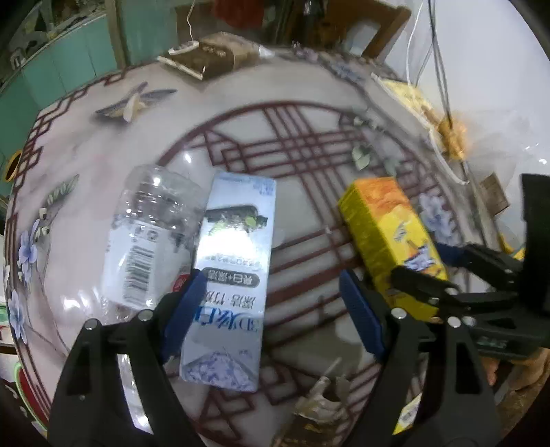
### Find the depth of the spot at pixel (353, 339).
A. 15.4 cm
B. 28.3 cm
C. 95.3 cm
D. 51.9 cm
A

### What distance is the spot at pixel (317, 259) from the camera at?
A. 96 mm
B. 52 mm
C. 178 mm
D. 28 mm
C

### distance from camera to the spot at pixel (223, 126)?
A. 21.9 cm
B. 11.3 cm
A

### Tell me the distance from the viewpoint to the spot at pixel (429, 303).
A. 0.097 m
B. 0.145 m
A

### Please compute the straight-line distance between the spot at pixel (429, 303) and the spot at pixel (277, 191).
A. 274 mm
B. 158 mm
B

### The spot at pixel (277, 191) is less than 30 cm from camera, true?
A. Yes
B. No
A

